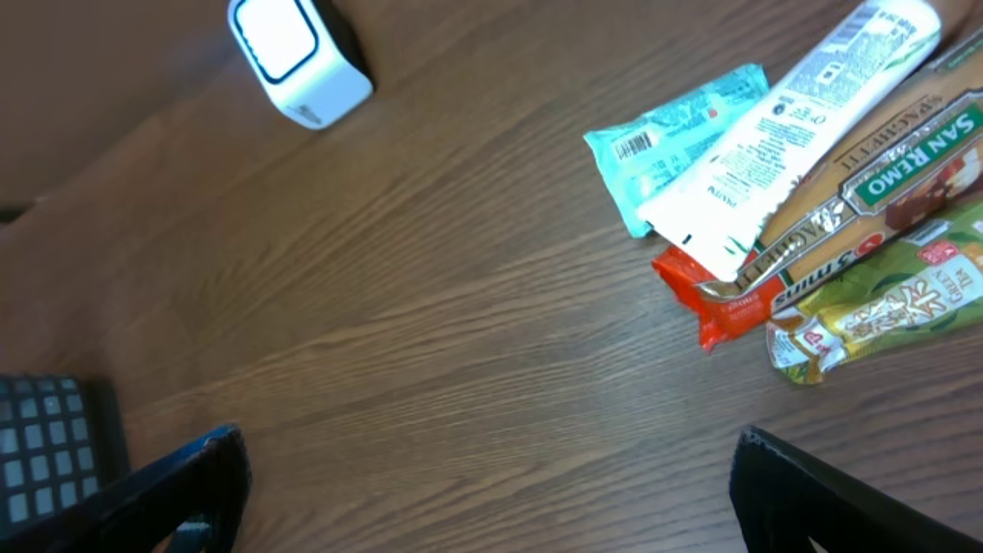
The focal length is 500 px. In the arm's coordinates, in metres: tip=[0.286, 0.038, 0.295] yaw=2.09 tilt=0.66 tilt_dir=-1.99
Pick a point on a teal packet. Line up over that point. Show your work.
Teal packet: at (647, 148)
Where the gripper would land: (658, 355)
Gap right in the picture ≈ -0.001 m
Gap up in the picture ≈ 0.146 m
Picture right, in the arm's axes = (cos(yaw), sin(yaw)) = (cos(2.09), sin(2.09)) = (-0.496, 0.868)
Picture up, in the arm's axes = (-sin(yaw), cos(yaw)) = (-0.868, -0.496)
Move = gap right × picture right + gap up × picture up = -0.001 × (-0.496, 0.868) + 0.146 × (-0.868, -0.496) = (-0.126, -0.073) m
New position = tip + move = (0.286, 0.038) + (-0.126, -0.073) = (0.160, -0.035) m
Distance to move = √((-0.126)² + (-0.073)²) = 0.146 m
Lined up to begin with (within 0.02 m)? 0.146 ≥ 0.02, so no
